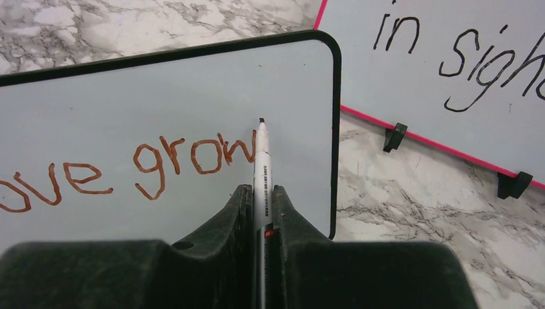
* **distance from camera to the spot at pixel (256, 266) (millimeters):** 106
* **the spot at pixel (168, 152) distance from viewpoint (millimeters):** 195
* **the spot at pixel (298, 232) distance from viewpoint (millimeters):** 84
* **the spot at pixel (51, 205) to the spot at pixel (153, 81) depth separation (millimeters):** 33
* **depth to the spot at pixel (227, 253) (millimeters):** 67
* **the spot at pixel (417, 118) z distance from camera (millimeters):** 332
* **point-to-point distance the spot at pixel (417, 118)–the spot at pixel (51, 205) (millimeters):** 368
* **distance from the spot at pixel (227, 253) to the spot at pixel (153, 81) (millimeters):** 136
